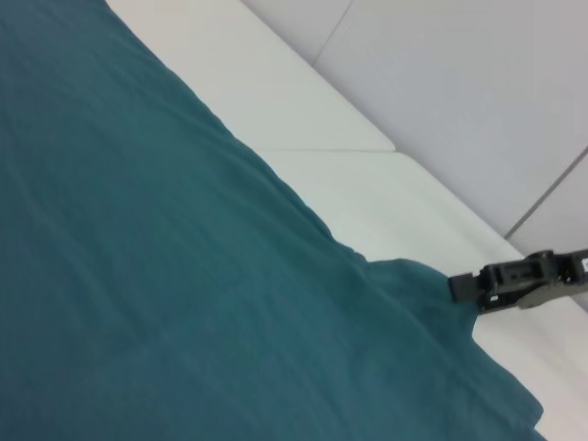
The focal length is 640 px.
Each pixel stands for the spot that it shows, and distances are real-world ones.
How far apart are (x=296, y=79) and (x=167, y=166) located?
1.353 ft

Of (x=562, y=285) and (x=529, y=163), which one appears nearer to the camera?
(x=562, y=285)

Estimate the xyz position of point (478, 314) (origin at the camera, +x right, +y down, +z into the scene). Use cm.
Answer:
(16.3, 8.3, 57.4)

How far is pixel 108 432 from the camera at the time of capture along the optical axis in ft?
0.929

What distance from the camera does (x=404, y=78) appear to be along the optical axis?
884 mm

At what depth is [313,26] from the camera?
952 mm

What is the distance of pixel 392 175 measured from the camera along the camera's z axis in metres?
0.782

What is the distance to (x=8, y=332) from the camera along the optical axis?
0.294 meters

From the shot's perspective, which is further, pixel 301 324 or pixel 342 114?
pixel 342 114

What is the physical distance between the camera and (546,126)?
2.595 feet

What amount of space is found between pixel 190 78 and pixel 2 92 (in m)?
0.241

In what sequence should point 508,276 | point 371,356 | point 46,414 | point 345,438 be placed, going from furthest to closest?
point 508,276 > point 371,356 > point 345,438 > point 46,414

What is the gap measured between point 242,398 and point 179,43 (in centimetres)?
47.9

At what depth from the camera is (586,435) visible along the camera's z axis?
534 millimetres

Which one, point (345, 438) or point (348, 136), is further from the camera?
point (348, 136)

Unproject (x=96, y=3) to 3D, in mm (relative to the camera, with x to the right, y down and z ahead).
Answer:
(-198, -218, 650)

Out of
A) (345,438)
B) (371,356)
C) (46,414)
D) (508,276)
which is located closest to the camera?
(46,414)

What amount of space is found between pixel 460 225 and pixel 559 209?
0.126 meters

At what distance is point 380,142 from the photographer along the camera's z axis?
2.815ft

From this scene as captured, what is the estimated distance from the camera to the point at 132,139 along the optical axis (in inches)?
19.41

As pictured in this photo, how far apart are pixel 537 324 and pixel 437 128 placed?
1.022ft

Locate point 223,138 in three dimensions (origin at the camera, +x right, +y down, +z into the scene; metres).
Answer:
(-0.063, -0.075, 0.580)

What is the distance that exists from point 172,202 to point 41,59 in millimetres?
170
